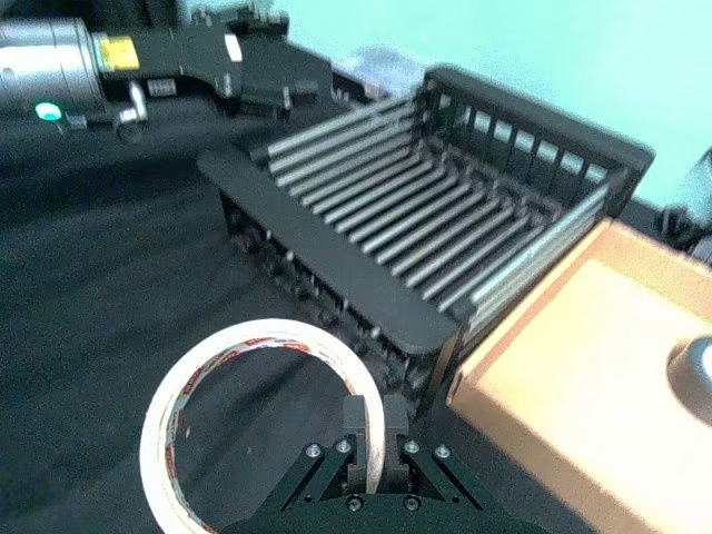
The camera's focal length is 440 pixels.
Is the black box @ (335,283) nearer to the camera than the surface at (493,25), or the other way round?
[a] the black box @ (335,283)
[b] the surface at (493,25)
a
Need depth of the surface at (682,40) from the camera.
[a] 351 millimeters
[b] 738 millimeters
a
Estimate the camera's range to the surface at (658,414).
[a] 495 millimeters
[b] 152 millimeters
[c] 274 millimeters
c
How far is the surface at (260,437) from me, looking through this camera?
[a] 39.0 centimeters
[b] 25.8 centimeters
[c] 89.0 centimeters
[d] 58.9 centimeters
b
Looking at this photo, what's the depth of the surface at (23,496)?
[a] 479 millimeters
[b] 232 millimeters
b
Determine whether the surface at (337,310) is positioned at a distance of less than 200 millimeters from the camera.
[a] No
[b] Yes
a
